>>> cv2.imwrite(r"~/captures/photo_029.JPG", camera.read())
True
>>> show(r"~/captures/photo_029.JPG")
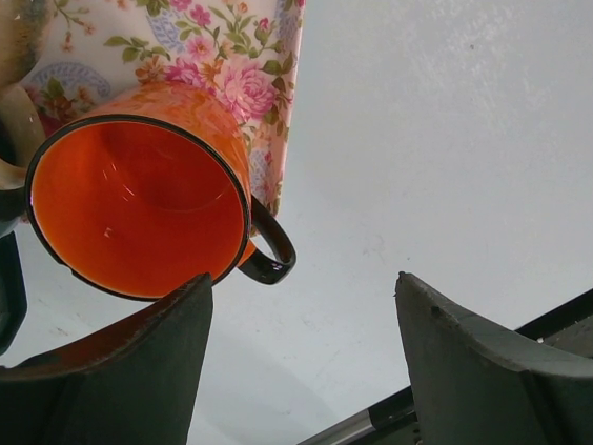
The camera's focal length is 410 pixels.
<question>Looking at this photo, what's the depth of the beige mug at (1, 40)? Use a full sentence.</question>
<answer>Measured from the camera, the beige mug at (1, 40) is 15.8 centimetres away.</answer>
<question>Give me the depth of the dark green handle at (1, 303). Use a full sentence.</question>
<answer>Measured from the camera, the dark green handle at (1, 303) is 22.3 centimetres away.</answer>
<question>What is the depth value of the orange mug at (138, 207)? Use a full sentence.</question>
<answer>The depth at the orange mug at (138, 207) is 24.0 centimetres.</answer>
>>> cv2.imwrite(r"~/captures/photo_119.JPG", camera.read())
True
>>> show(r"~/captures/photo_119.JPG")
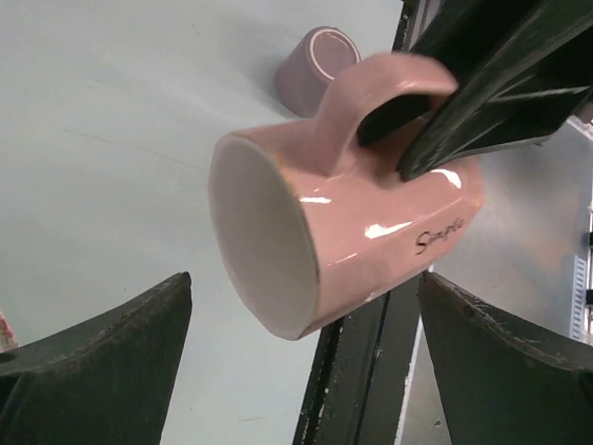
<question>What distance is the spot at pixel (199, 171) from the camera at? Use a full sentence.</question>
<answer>Relative to the camera, the spot at pixel (199, 171) sits at a depth of 49.1 centimetres.</answer>
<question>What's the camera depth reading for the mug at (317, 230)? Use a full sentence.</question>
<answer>In camera coordinates, the mug at (317, 230) has a depth of 13.1 centimetres.</answer>
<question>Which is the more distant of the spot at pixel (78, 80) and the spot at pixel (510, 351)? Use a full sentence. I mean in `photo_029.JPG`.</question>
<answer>Comparing the spot at pixel (510, 351) and the spot at pixel (78, 80), the more distant object is the spot at pixel (78, 80).</answer>
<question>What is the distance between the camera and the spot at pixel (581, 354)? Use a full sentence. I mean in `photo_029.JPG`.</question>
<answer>The range from the camera to the spot at pixel (581, 354) is 36.4 centimetres.</answer>
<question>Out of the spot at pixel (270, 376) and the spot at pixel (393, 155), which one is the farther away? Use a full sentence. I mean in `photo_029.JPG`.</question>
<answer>Comparing the spot at pixel (270, 376) with the spot at pixel (393, 155), the object at greater depth is the spot at pixel (270, 376).</answer>
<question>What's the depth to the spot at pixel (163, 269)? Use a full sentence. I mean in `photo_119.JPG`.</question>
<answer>As far as I can tell, the spot at pixel (163, 269) is 45.2 centimetres from the camera.</answer>
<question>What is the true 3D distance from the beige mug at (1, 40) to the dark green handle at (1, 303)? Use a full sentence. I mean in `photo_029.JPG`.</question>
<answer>As the crow flies, the beige mug at (1, 40) to the dark green handle at (1, 303) is 13.8 centimetres.</answer>
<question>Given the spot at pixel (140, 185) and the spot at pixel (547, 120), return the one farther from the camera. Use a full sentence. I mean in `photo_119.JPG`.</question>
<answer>Of the spot at pixel (140, 185) and the spot at pixel (547, 120), the one with the larger depth is the spot at pixel (140, 185).</answer>
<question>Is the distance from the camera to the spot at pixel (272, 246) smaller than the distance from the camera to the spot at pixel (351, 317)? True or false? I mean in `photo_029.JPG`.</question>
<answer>True.</answer>
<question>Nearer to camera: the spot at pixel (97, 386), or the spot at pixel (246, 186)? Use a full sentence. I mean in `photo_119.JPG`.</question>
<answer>When the spot at pixel (97, 386) and the spot at pixel (246, 186) are compared by distance to the camera, the closer is the spot at pixel (97, 386).</answer>
